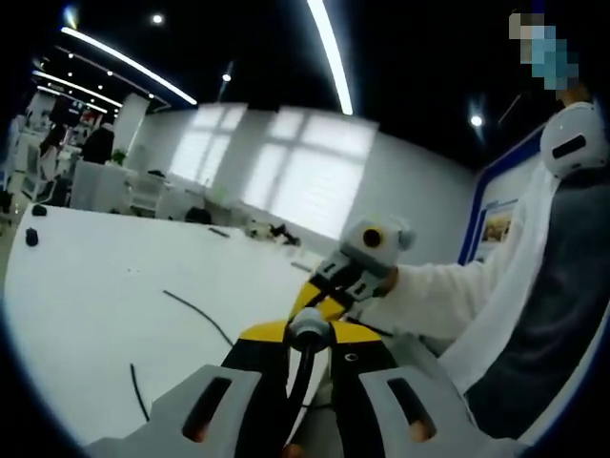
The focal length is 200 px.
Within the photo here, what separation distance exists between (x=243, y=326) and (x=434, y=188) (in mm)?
2664

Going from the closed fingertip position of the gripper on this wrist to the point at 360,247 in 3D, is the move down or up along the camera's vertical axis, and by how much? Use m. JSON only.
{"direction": "up", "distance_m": 0.036}

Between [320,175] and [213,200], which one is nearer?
[320,175]

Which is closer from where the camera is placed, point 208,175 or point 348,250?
point 348,250

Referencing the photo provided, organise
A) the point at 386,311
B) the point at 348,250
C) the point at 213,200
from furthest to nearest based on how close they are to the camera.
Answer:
1. the point at 213,200
2. the point at 386,311
3. the point at 348,250

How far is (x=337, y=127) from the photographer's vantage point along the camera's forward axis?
2620 mm

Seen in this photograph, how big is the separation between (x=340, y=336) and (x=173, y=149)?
15.725ft

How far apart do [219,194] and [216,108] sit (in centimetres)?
190.2

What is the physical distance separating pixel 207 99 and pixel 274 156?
2.416 meters

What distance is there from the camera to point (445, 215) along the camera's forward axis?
2.183m

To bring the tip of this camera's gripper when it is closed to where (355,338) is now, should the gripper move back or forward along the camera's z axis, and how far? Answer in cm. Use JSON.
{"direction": "back", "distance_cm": 3.2}

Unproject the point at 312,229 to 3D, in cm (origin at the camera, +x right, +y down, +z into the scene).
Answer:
(6.0, -1.2, 267.7)

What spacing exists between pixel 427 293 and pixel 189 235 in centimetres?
118.1

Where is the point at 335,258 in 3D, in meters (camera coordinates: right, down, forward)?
(0.038, 0.038, 0.270)

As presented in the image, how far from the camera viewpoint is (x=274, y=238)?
1.956m

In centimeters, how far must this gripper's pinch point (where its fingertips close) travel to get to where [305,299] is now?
8.9

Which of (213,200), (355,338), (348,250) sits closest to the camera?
(355,338)

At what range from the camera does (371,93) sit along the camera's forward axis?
2.221m

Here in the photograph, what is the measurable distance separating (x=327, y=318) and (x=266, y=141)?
3147 mm

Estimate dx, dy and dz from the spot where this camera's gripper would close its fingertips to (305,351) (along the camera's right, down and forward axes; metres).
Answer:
(-0.005, 0.003, -0.025)

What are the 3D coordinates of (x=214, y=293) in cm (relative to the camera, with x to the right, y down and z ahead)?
(-30.9, 21.0, 60.1)

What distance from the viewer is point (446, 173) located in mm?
2187

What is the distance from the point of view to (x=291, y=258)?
155.2 centimetres

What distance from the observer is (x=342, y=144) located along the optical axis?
8.532 ft

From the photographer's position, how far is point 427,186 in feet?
7.444

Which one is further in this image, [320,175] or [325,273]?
[320,175]

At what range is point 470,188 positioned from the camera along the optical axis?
6.772 feet
